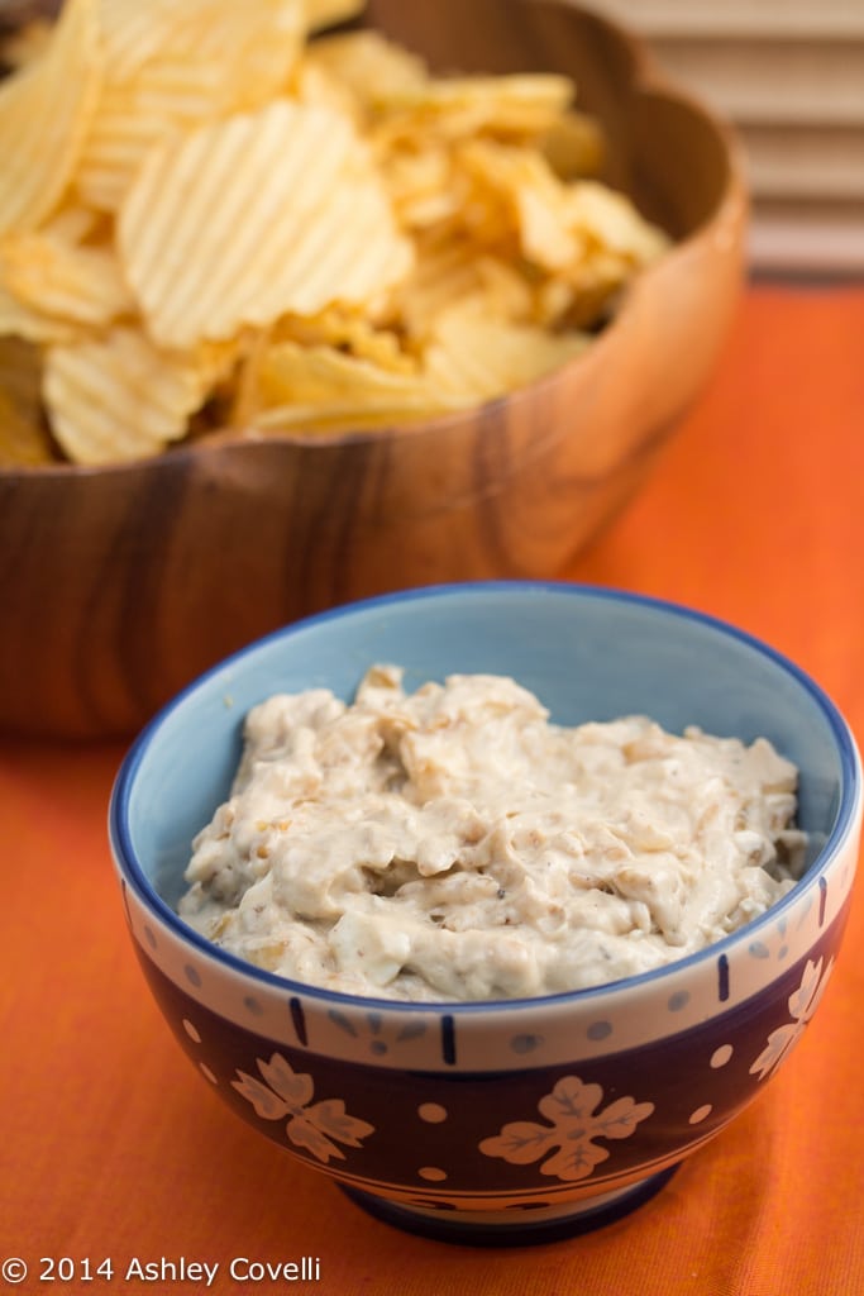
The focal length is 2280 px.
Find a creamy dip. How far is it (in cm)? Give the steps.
Pixel: (485, 843)
Opposite edges: (195, 848), (801, 838)
Span in the image = √((801 - 195)² + (848 - 838)²) = 606 px
Actual span ≈ 9.2 cm
Distance from the camera = focal length × actual span / span in the image = 2280 × 9.2 / 606 = 34.6 cm
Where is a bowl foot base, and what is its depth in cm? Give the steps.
Pixel: (511, 1220)
Opposite edges: (357, 1204), (669, 1178)
Span in the image = √((669 - 357)² + (1204 - 1178)²) = 313 px
Actual span ≈ 4.7 cm
Distance from the camera = focal length × actual span / span in the image = 2280 × 4.7 / 313 = 34.2 cm
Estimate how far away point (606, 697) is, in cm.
40.5
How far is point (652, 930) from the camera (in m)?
0.330
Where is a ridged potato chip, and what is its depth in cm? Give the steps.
Pixel: (258, 224)
Opposite edges: (123, 263), (382, 187)
Span in the image = √((382 - 123)² + (263 - 187)²) = 270 px
Actual span ≈ 5.7 cm
Distance from the camera = focal length × actual span / span in the image = 2280 × 5.7 / 270 = 48.1 cm
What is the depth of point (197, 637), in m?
0.452
